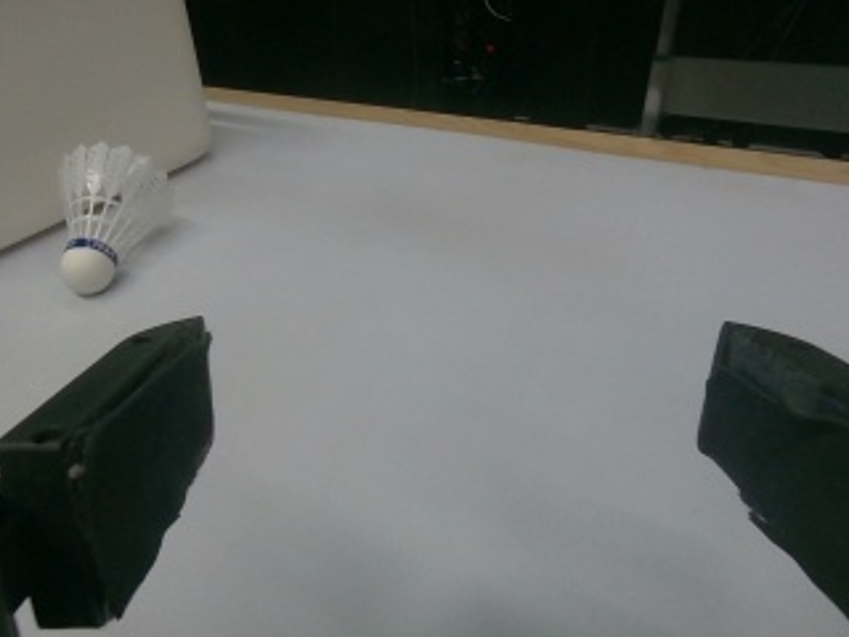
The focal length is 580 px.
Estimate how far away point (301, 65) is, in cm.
201.2
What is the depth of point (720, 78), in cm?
153.8
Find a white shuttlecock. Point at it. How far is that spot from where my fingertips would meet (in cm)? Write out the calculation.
Where the fingertips would meet: pixel (442, 362), depth ≈ 11.2 cm
White shuttlecock: pixel (115, 184), depth ≈ 31.2 cm
Forward = object depth - fingertip depth = 31.2 - 11.2 = 20.0 cm
Right of the fingertips ≈ -16.2 cm
Down from the fingertips ≈ -8.2 cm
Distance = √(forward² + right² + down²) = √(20.0² + (-16.2)² + (-8.2)²) = 27.0 cm
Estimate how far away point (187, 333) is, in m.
0.085
